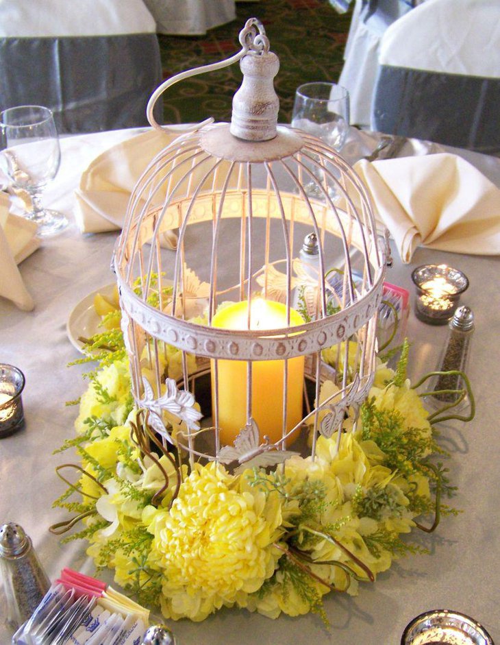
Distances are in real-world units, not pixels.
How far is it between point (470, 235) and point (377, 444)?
56 centimetres

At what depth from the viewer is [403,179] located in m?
1.13

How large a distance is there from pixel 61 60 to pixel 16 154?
1.15 metres

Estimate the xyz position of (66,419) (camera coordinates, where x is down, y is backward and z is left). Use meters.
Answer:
(0.12, -0.83, 0.23)

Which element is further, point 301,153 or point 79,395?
point 79,395

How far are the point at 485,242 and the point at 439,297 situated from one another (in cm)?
21

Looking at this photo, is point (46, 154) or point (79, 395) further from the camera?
point (46, 154)

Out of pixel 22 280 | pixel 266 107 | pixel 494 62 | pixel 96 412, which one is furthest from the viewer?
pixel 494 62

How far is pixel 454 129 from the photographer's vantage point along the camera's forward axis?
2074 mm

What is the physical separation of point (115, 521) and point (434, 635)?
32cm

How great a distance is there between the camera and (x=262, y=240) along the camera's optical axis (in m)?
1.13

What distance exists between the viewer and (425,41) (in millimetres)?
1972

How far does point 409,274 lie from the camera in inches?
42.2

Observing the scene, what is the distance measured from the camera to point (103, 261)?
1.09 m

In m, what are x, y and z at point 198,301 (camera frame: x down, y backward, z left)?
(-0.03, -0.89, 0.07)

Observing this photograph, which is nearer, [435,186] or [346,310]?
[346,310]

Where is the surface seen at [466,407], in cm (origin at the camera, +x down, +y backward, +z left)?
(11, -86, -28)

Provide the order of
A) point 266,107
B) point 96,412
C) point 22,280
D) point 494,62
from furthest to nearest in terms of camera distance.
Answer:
point 494,62
point 22,280
point 96,412
point 266,107

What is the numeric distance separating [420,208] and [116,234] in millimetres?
525

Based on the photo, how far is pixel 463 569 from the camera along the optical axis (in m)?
0.67

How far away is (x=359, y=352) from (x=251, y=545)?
29 centimetres

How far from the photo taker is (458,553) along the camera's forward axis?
686 mm

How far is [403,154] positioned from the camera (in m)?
1.30
